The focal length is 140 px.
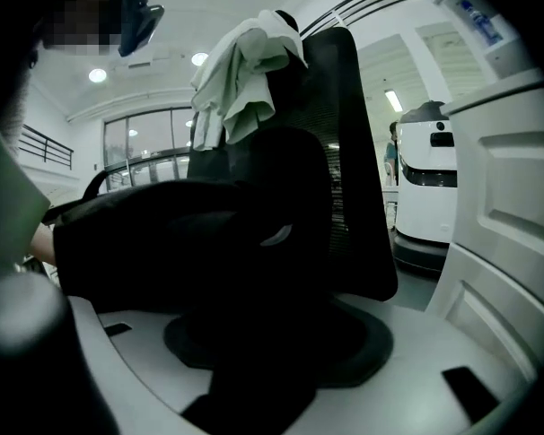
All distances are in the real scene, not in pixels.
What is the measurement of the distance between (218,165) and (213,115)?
0.128 meters

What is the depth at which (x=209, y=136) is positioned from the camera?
0.278m

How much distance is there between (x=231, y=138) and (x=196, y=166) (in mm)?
172

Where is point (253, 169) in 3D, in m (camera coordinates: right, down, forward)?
(-0.030, -0.079, 0.217)

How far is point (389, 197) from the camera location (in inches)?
56.37

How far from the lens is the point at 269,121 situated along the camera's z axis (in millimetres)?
200

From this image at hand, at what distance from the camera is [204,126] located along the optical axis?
286 mm

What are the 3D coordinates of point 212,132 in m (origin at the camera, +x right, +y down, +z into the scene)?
(-0.136, -0.195, 0.270)

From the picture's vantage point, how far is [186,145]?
3807 mm

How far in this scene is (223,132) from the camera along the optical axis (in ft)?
0.832

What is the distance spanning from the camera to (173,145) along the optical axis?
3621 millimetres

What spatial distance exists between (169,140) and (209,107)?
16.726ft

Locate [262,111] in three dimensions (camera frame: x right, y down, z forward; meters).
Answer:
(-0.017, -0.179, 0.198)

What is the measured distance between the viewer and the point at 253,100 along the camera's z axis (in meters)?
0.171

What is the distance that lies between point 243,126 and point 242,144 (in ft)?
0.113

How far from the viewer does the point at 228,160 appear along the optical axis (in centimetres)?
25.7
